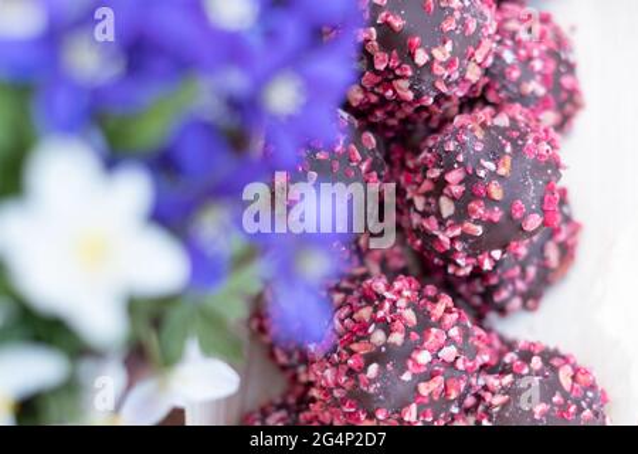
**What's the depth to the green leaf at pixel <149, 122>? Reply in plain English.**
It's about 20.1 centimeters away.

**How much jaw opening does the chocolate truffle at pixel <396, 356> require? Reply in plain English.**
Just about 2.8 centimeters.

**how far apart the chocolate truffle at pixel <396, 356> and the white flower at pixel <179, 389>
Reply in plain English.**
approx 4.2 centimeters

